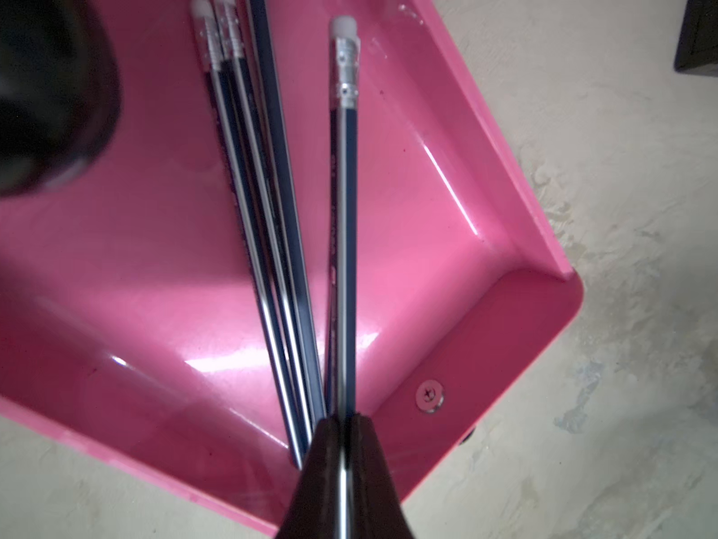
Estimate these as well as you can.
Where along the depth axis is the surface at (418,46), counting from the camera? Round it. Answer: 0.11 metres.
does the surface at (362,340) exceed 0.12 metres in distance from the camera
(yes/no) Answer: Yes.
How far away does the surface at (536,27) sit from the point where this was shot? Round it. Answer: 0.15 metres.
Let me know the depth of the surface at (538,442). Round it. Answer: 0.22 metres.
